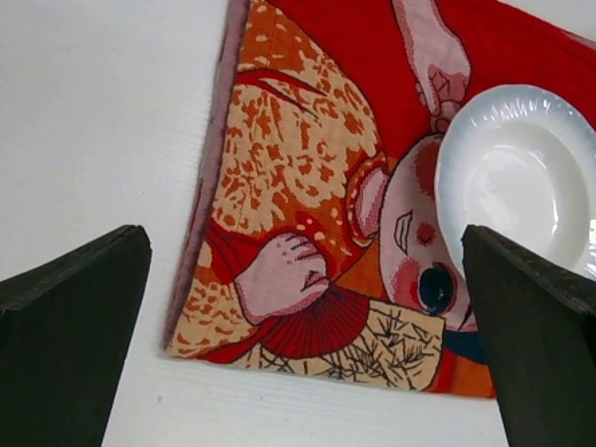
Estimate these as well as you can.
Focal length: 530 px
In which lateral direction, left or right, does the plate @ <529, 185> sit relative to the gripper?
right

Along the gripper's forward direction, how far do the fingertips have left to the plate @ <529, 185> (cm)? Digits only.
22.0

